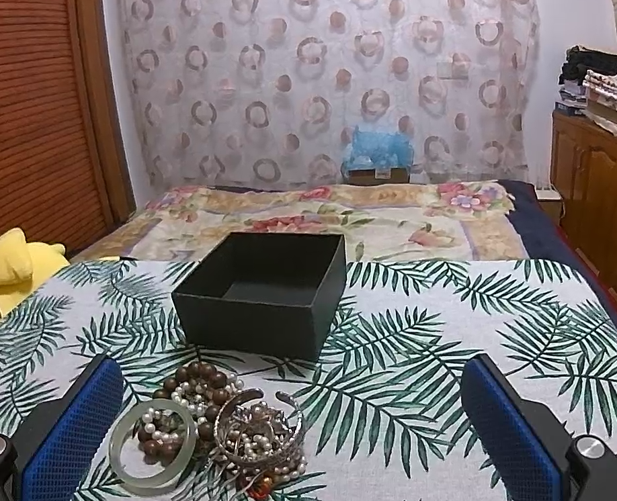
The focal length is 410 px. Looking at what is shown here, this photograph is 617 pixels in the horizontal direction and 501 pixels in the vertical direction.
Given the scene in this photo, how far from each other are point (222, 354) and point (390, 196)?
1.217m

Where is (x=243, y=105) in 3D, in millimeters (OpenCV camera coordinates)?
(-354, -800, 2175)

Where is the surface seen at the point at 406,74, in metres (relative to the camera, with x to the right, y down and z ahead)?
(0.523, -0.922, 1.996)

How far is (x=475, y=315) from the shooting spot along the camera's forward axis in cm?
36.6

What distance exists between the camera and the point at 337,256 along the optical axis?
389 mm

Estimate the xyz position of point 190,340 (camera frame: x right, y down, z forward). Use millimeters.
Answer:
(-109, 84, 368)

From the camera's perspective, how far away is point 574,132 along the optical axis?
1.688m

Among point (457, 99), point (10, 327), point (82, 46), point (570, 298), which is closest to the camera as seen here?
point (570, 298)

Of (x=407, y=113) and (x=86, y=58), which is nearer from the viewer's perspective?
(x=86, y=58)

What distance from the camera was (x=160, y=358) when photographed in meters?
0.357

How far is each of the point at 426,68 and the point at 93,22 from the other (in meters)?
1.891

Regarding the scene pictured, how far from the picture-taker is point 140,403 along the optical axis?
306mm

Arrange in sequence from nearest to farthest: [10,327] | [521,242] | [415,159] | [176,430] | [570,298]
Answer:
[176,430] < [570,298] < [10,327] < [521,242] < [415,159]

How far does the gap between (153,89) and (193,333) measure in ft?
7.384

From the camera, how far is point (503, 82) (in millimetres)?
1872

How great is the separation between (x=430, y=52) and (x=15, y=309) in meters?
2.109

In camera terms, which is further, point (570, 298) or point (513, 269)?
point (513, 269)

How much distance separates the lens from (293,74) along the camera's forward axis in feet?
6.806

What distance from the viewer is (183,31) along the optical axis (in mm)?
2026

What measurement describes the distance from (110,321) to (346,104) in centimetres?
195.1

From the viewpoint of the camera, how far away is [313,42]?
1988mm

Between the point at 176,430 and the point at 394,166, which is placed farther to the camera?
the point at 394,166

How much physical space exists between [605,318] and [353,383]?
0.842 ft
